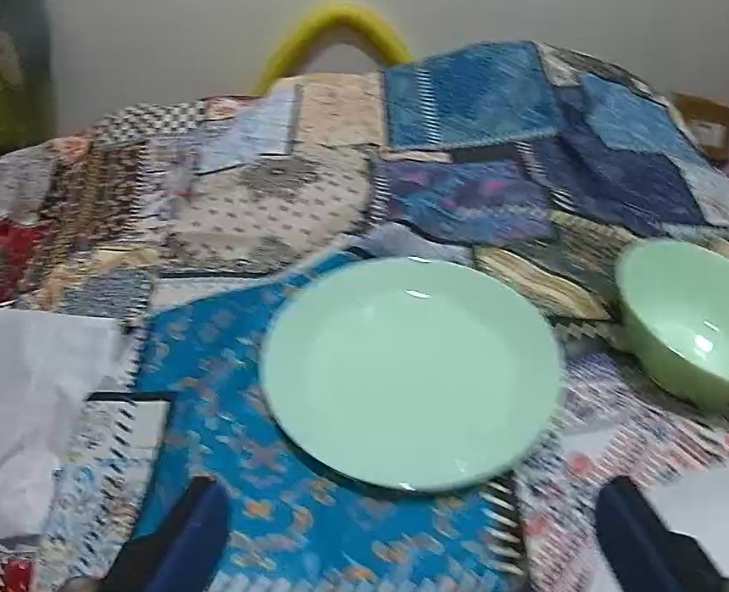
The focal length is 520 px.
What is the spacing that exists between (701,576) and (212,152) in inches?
28.37

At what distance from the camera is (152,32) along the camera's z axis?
1.335m

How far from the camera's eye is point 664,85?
60.16 inches

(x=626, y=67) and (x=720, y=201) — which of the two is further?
(x=626, y=67)

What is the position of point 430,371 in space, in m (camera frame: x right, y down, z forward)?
(0.041, 0.047, 0.324)

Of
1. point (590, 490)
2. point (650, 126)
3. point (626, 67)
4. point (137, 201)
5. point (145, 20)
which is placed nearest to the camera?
point (590, 490)

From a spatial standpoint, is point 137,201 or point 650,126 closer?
point 650,126

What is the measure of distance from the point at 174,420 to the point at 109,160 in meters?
0.706

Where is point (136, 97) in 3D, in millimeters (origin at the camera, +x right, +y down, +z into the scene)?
(-730, -637, 1466)

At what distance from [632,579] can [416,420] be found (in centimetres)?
21.8

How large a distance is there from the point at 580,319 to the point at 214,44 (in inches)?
56.70

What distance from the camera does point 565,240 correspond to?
1.429 ft

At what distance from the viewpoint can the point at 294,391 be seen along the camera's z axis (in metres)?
0.303

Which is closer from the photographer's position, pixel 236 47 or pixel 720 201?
pixel 720 201

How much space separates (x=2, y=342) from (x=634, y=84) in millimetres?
992

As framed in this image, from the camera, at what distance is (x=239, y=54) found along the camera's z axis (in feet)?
4.669

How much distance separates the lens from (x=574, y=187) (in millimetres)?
555

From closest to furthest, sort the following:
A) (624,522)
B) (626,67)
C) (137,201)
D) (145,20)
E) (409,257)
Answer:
(624,522) → (409,257) → (137,201) → (145,20) → (626,67)

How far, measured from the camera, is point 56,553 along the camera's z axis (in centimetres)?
26.7

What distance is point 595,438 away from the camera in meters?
0.265

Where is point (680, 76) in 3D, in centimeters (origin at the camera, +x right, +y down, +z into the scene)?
(109.7, -81.9, 150.0)

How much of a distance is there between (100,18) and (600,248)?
1.564 m

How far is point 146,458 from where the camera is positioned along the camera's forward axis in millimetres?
310
